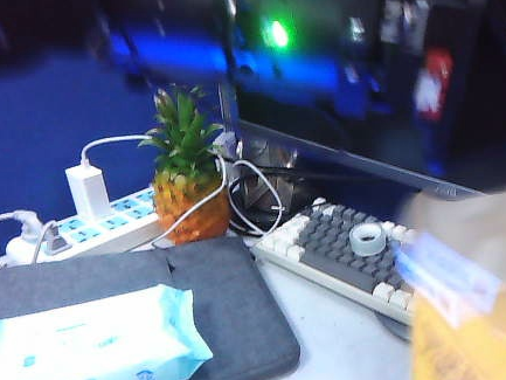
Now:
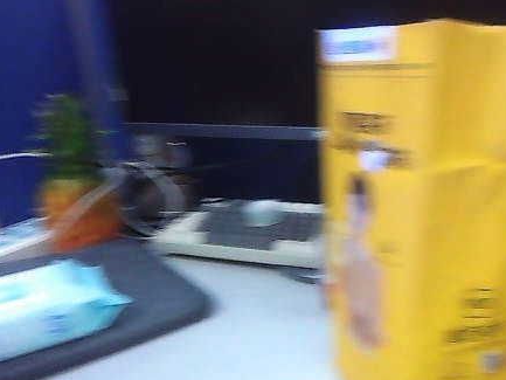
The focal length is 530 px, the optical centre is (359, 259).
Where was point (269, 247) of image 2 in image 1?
[366, 289]
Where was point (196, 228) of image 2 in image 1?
[299, 241]
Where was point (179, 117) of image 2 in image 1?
[296, 131]
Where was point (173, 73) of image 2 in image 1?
hidden
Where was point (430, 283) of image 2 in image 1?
out of view
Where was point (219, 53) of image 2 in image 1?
hidden
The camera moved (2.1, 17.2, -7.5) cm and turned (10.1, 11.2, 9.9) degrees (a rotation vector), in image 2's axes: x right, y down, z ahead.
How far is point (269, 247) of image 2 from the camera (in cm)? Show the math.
Match in image 1: (366, 289)
Lens distortion: small
Corrected for the turn = (366, 289) rotated by (-10.1, -11.2, -9.9) degrees = (274, 393)
Shift in y = 393 − 247 = 146 px
Pixels from centre = 393 − 259 = 134 px
Depth = (focal length × move down − pixels from centre × move ahead) ÷ shift = (530 × 17.2 − 134 × (-7.5)) ÷ 146 = (9116 − (-1005)) ÷ 146 = 10121 ÷ 146 = 69.3 cm
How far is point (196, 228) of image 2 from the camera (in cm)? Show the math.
Match in image 1: (299, 241)
Lens distortion: small
Corrected for the turn = (299, 241) rotated by (-10.1, -11.2, -9.9) degrees = (195, 357)
Shift in y = 357 − 228 = 129 px
Pixels from centre = 357 − 259 = 98 px
Depth = (focal length × move down − pixels from centre × move ahead) ÷ shift = (530 × 17.2 − 98 × (-7.5)) ÷ 129 = (9116 − (-735)) ÷ 129 = 9851 ÷ 129 = 76.4 cm
